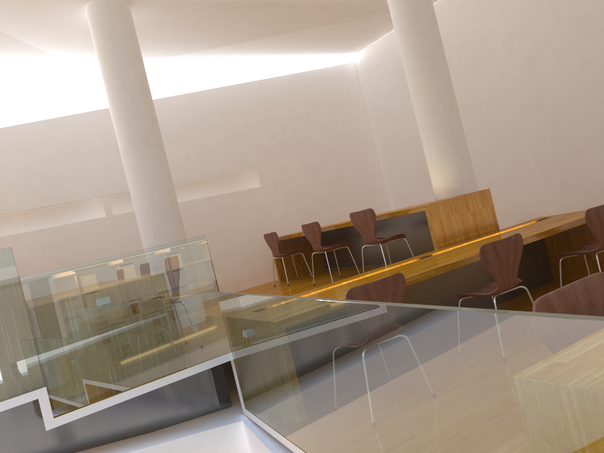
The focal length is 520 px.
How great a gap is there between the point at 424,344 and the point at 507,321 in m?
0.33

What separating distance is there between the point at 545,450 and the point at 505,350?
0.22 metres

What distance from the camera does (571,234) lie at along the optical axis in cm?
462

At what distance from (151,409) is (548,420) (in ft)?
9.04

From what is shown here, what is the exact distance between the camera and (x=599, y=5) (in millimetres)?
5250

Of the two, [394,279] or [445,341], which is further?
[394,279]

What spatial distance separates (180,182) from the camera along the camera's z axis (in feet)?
23.3

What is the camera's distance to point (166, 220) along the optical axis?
5.05 metres

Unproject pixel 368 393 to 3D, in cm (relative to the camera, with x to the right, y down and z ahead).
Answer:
(23, 57, 178)

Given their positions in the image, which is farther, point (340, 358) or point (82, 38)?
point (82, 38)

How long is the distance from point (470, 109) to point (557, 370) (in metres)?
6.37

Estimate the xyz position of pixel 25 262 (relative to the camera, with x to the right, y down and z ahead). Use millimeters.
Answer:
(-3243, 425, 6126)

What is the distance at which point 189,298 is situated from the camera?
327 centimetres

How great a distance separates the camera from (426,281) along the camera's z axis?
4.16m

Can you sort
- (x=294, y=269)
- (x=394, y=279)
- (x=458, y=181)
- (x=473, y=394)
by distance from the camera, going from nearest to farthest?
(x=473, y=394) → (x=394, y=279) → (x=458, y=181) → (x=294, y=269)

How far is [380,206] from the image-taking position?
8654mm

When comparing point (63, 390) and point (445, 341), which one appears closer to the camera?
point (445, 341)

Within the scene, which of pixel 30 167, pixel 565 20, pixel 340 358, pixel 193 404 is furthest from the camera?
pixel 30 167

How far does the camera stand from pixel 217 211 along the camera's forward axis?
7.31m

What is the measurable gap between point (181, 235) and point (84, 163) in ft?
7.45

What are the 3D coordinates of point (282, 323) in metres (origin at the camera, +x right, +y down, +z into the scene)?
(-0.09, 0.44, 2.40)

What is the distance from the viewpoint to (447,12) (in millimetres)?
6886

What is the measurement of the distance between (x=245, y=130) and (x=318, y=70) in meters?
1.71
